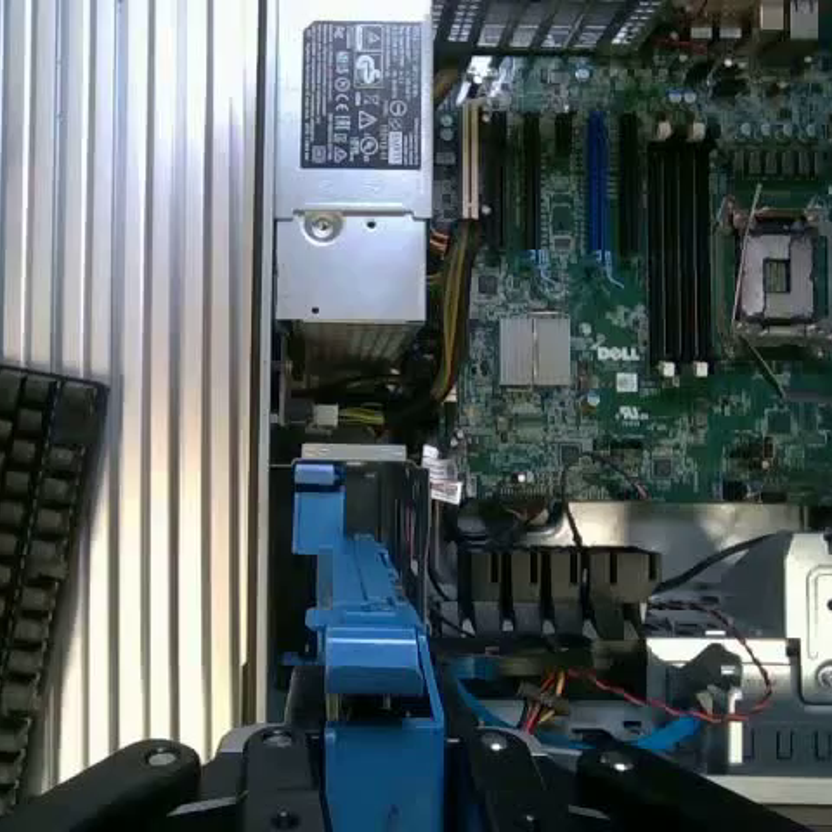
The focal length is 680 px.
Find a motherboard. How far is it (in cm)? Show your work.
Position in the image: (671, 302)
Edges: (654, 40), (654, 498)
Span in pixels = 498 - 40 = 458 px
True span ≈ 28.9 cm
Depth = focal length · true span / span in pixels = 680 · 28.9 / 458 = 42.9 cm
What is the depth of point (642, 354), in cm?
42.1
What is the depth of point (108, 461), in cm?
44.7
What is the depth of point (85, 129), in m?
0.454
